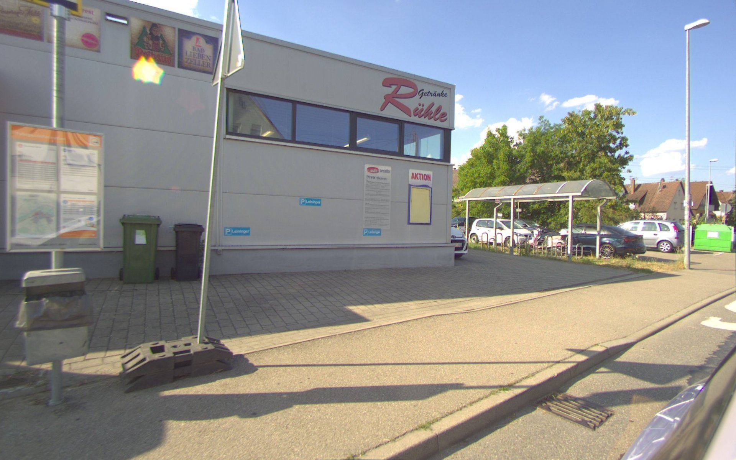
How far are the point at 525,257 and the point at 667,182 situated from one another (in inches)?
2953

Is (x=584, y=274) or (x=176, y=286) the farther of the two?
(x=584, y=274)

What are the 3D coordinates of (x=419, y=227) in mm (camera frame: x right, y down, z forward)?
(1434, 48, 9702)

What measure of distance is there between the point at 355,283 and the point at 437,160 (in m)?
4.36

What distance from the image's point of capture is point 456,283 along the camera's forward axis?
8.02m

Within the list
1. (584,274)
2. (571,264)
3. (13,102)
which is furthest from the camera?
(571,264)

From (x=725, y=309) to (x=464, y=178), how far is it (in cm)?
3260

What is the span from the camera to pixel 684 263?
43.2 feet

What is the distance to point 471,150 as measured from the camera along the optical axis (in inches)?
1659

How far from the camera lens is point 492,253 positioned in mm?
14348

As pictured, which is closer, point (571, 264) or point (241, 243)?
point (241, 243)

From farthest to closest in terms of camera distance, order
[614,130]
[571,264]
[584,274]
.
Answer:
[614,130] > [571,264] > [584,274]

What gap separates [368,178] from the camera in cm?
895

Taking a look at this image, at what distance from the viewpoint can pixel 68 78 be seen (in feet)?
8.99

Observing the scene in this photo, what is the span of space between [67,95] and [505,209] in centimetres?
3929

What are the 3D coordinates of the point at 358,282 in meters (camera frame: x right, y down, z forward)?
(-0.09, 1.04, 7.23)

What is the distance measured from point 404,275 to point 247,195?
12.0 ft

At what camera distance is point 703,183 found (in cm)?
7995

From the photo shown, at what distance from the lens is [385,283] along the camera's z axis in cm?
740

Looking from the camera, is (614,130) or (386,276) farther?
(614,130)

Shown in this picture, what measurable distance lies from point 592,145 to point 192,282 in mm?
37197

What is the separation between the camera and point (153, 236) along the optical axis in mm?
6109

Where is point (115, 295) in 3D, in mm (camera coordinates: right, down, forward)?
(-3368, 919, 5188)
